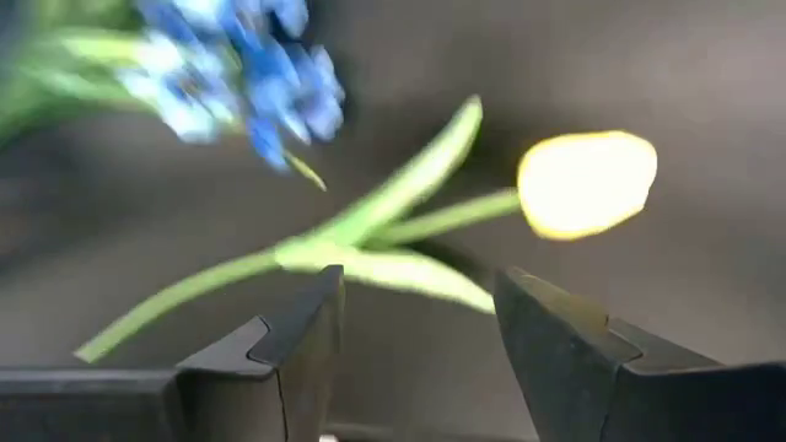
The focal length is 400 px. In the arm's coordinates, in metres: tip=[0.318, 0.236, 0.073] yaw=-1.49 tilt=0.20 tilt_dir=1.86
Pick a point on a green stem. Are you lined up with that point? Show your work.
Green stem: at (484, 208)
Going straight down, the gripper lands at: (450, 191)
Error right in the image ≈ 0.015 m
Error up in the image ≈ -0.007 m
Image right, in the arm's axes = (cos(yaw), sin(yaw)) = (cos(-1.49), sin(-1.49)) = (0.081, -0.997)
Image up, in the arm's axes = (-sin(yaw), cos(yaw)) = (0.997, 0.081)
Move = error right * image right + error up * image up = 0.015 * (0.081, -0.997) + (-0.007) * (0.997, 0.081) = (-0.006, -0.016) m
New position = tip + move = (0.318, 0.236) + (-0.006, -0.016) = (0.312, 0.220) m
Length of the move = sqrt((-0.006)^2 + (-0.016)^2) = 0.017 m
Lined up (within 0.02 m)? 0.017 < 0.02, so yes
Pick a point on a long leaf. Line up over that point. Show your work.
Long leaf: at (419, 178)
Going straight down, the gripper lands at: (450, 191)
Error right in the image ≈ -0.013 m
Error up in the image ≈ 0.008 m
Image right, in the arm's axes = (cos(yaw), sin(yaw)) = (cos(-1.49), sin(-1.49)) = (0.081, -0.997)
Image up, in the arm's axes = (-sin(yaw), cos(yaw)) = (0.997, 0.081)
Move = error right * image right + error up * image up = -0.013 * (0.081, -0.997) + 0.008 * (0.997, 0.081) = (0.007, 0.014) m
New position = tip + move = (0.318, 0.236) + (0.007, 0.014) = (0.325, 0.250) m
Length of the move = sqrt(0.007^2 + 0.014^2) = 0.016 m
Lined up to begin with (within 0.02 m)? 0.016 < 0.02, so yes
